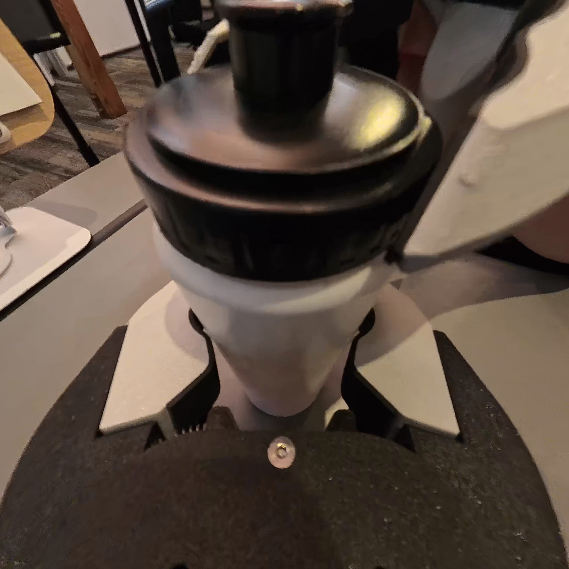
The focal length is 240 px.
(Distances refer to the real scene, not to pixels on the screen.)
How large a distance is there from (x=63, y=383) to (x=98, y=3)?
5.551 m

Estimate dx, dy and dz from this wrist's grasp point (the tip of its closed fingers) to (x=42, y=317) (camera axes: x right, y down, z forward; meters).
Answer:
(-0.254, 0.042, 0.108)

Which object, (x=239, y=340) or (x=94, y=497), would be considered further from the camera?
(x=239, y=340)

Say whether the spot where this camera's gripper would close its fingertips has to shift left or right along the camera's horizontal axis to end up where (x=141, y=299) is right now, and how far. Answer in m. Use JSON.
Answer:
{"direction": "left", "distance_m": 0.158}

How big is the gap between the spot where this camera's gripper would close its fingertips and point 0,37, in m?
0.330

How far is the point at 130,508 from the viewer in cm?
4.1

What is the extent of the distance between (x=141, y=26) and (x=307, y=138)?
6.853ft

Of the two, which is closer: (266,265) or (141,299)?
(266,265)

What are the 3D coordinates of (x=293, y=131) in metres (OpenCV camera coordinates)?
(0.002, -0.026, 0.040)

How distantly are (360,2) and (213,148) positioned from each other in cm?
8.1

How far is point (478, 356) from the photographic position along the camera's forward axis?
0.227 metres

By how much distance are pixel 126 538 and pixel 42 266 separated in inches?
14.62

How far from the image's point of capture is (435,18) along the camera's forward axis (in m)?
0.088

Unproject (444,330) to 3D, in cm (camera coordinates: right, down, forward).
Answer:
(16.2, 4.7, 24.2)

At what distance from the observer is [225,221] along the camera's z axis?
0.124 feet

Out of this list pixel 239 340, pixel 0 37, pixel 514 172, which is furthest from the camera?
pixel 0 37

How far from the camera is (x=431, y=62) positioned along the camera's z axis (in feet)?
0.293

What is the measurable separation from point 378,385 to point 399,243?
0.044 meters

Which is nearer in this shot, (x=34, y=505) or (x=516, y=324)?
(x=34, y=505)

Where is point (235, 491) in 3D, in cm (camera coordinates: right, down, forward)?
(-0.9, 3.8, 4.4)

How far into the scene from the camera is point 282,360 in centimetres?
7.5

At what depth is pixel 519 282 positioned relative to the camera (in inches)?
10.94

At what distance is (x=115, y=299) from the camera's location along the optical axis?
266mm

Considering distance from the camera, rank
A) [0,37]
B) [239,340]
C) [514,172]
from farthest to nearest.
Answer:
1. [0,37]
2. [239,340]
3. [514,172]

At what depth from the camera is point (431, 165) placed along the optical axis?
43mm

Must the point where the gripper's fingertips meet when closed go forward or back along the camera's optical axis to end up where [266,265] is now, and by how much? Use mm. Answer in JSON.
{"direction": "back", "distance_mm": 100}

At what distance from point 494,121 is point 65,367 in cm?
31.5
